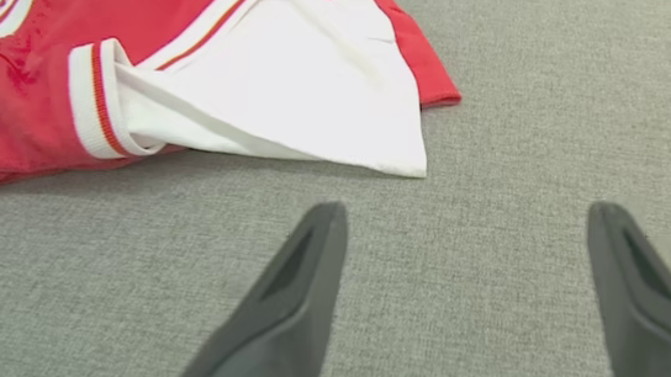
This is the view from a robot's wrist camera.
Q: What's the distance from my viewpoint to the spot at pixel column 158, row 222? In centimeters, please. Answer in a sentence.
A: The range from the camera to the spot at pixel column 158, row 222 is 23.8 cm.
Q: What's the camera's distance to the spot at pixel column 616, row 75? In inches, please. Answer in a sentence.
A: The z-distance from the camera to the spot at pixel column 616, row 75 is 11.5 in.
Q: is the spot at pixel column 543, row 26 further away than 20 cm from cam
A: yes
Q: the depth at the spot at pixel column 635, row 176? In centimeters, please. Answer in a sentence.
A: The camera sees the spot at pixel column 635, row 176 at a depth of 23.3 cm.
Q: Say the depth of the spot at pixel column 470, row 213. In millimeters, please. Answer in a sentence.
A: The spot at pixel column 470, row 213 lies at roughly 227 mm from the camera.
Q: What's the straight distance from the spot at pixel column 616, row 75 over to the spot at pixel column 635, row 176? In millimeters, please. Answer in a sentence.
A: The straight-line distance between the spot at pixel column 616, row 75 and the spot at pixel column 635, row 176 is 83 mm.
